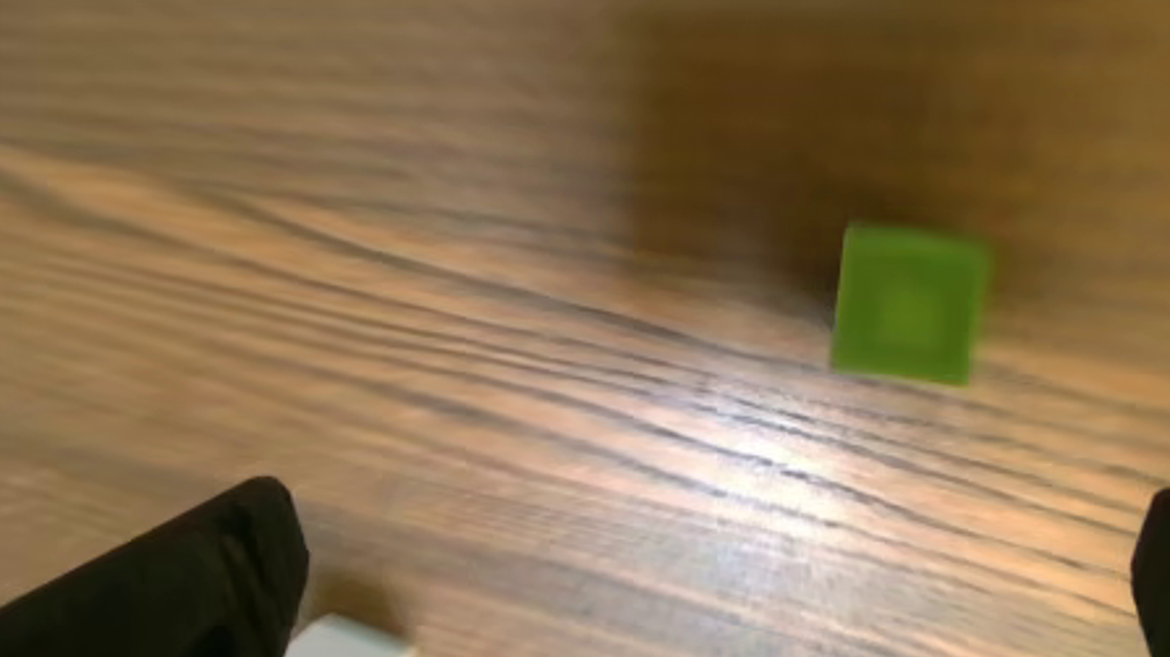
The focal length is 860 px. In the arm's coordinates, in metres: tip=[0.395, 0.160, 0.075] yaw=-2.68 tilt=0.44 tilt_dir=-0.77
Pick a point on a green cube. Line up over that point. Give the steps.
Green cube: at (909, 302)
Spot straight below the gripper: (783, 375)
Error right in the image ≈ 0.025 m
Error up in the image ≈ 0.020 m
Image right, in the arm's axes = (cos(yaw), sin(yaw)) = (cos(-2.68), sin(-2.68)) = (-0.895, -0.445)
Image up, in the arm's axes = (-sin(yaw), cos(yaw)) = (0.445, -0.895)
Move = error right × image right + error up × image up = 0.025 × (-0.895, -0.445) + 0.020 × (0.445, -0.895) = (-0.013, -0.029) m
Target = tip + move = (0.395, 0.160) + (-0.013, -0.029) = (0.382, 0.131) m
Distance to move = √((-0.013)² + (-0.029)²) = 0.032 m
Lined up before moving (within 0.02 m)? 0.032 ≥ 0.02, so no
